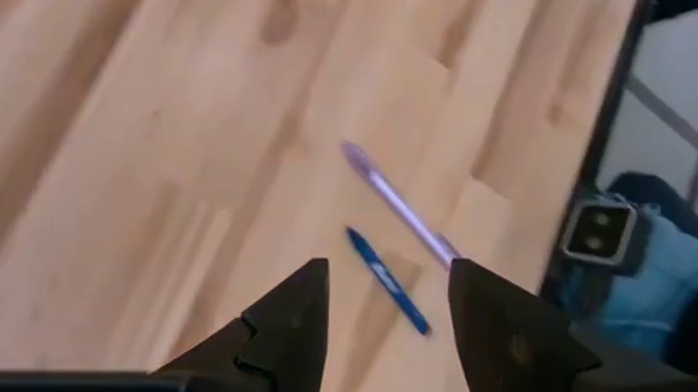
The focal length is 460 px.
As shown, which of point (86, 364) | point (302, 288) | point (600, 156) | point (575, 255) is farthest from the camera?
point (600, 156)

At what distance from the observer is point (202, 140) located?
0.245 meters

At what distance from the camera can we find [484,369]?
0.277 ft

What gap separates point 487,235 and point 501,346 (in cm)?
25.7

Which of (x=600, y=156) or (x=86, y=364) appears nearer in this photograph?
(x=86, y=364)

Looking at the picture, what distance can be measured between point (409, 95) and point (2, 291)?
0.240 meters

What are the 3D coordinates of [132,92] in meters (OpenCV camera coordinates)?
(-0.107, -0.051, 0.231)

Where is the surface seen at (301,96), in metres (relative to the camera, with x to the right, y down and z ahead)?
(-0.028, -0.057, 0.267)

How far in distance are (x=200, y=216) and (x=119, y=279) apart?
0.161 ft

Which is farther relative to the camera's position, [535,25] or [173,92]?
[535,25]

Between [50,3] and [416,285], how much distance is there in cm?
25.0

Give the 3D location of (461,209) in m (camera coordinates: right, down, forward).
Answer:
(0.076, 0.009, 0.315)

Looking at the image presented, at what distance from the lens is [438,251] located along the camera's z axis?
0.299 meters

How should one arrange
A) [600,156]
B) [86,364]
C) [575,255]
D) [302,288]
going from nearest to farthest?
[302,288]
[86,364]
[575,255]
[600,156]

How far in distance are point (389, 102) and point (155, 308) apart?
179 millimetres

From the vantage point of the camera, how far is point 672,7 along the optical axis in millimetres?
625

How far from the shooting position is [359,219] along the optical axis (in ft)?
0.927

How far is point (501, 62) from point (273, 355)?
12.41 inches

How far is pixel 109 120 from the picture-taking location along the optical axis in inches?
8.90

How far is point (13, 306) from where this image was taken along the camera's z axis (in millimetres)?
209

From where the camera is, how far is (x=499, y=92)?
329 mm

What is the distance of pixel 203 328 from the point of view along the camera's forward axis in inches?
9.59
